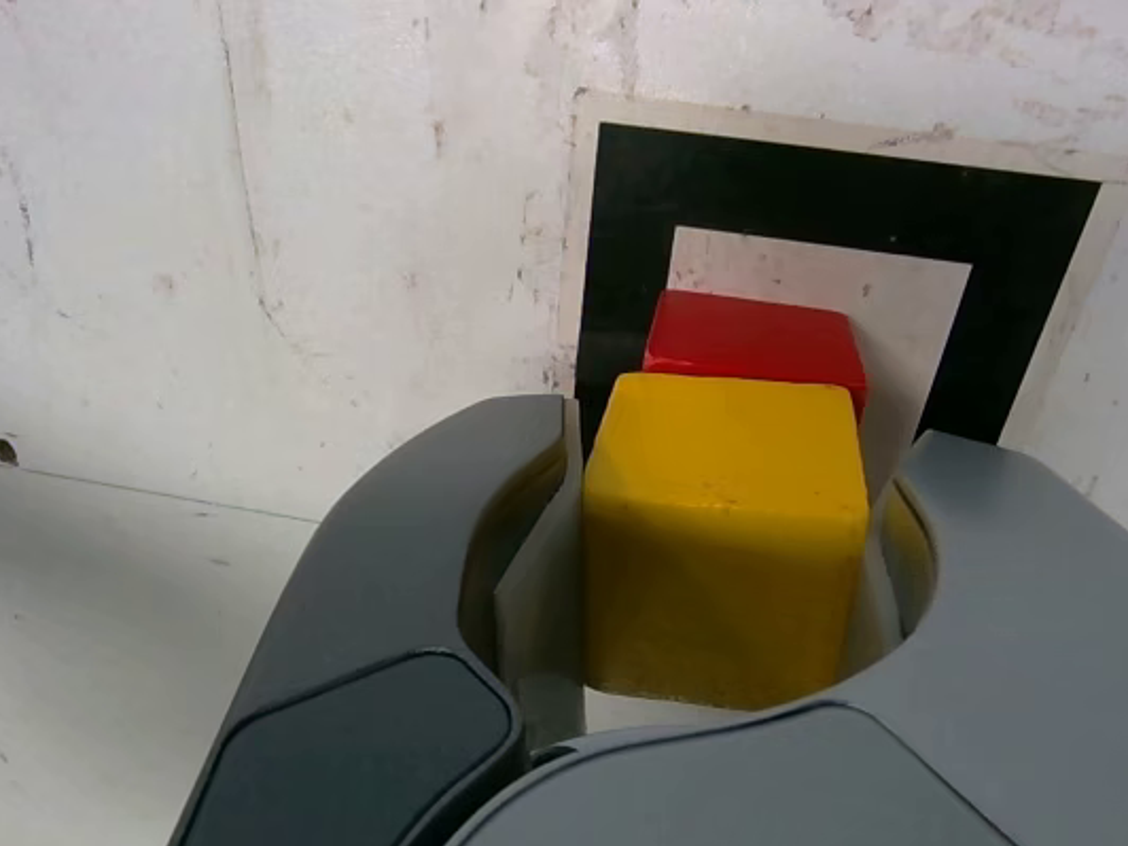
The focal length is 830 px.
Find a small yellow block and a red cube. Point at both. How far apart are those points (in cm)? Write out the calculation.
Small yellow block: pixel (717, 626), depth ≈ 11.1 cm
Red cube: pixel (721, 338), depth ≈ 15.3 cm
Offset in the image plane ≈ 4.8 cm
Depth offset = 15.3 − 11.1 = 4.2 cm
Distance = √(offset in the image plane² + depth offset²) = √(4.8² + 4.2²) = 6.4 cm
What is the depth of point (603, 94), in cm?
16.4
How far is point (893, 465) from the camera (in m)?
0.20
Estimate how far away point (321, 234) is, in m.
0.19
